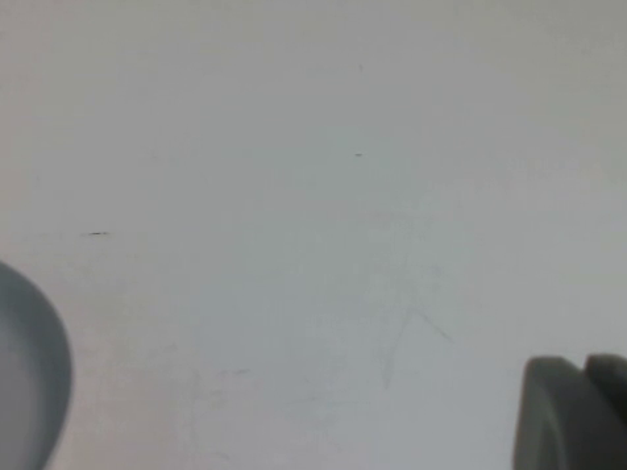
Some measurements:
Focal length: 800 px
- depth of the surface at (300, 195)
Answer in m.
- 0.401 metres
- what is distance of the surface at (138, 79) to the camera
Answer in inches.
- 19.0 inches
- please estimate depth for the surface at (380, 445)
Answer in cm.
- 28.7 centimetres
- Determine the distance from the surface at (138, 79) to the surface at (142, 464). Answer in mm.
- 275 millimetres
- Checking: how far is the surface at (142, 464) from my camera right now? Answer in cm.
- 27.4 centimetres
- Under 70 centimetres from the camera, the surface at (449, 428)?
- Yes
